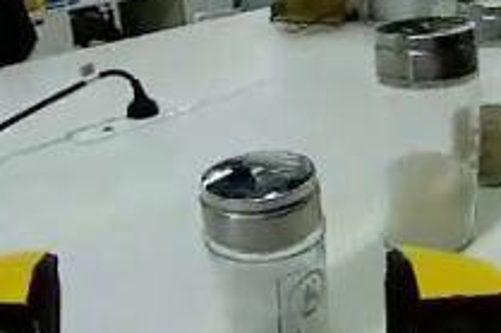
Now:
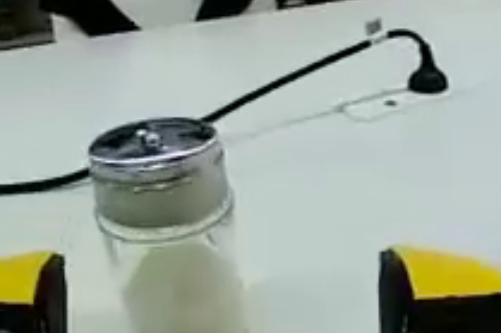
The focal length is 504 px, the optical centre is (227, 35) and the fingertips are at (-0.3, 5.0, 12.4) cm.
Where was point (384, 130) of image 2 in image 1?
[105, 151]
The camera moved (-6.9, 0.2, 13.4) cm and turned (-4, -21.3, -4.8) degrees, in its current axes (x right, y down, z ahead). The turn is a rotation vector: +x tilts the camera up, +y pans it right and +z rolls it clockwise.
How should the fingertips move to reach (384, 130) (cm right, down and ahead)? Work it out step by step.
In image 1: (105, 151)
Lens distortion: too large to triangulate
Depth ≈ 36.0 cm
Right of the camera ≈ 11.8 cm
Down from the camera ≈ 7.2 cm
From the fingertips = (right, down, depth) − fingertips = (11.8, 7.2, 36.0) − (-0.3, 5.0, 12.4) = (12.1, 2.2, 23.6) cm
Between the fingers? no
